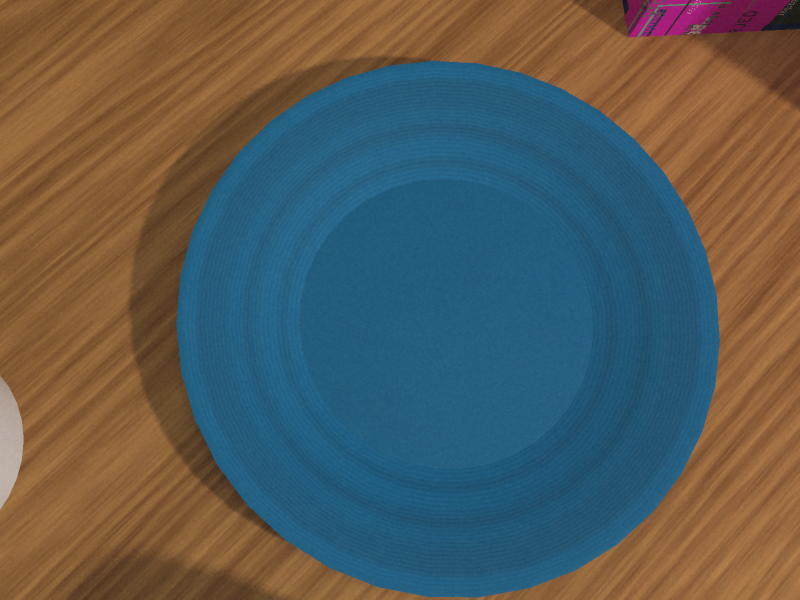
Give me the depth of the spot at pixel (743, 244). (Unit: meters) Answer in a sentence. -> Its depth is about 0.353 m.
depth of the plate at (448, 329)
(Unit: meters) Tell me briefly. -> About 0.331 m.
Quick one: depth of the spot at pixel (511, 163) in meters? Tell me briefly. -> Looks like 0.345 m.
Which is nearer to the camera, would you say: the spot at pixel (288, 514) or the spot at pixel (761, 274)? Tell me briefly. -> the spot at pixel (288, 514)
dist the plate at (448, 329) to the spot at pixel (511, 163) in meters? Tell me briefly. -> roughly 0.080 m
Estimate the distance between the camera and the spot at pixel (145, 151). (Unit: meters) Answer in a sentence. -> That's 0.343 m.
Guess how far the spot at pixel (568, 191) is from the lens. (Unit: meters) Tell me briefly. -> 0.343 m or so.
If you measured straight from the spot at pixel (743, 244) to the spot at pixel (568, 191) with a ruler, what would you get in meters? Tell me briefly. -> About 0.085 m, straight-line.
